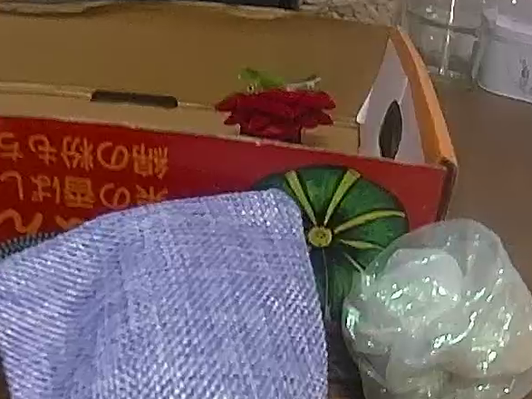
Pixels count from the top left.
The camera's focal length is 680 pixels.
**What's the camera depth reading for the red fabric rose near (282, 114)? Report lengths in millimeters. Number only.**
341

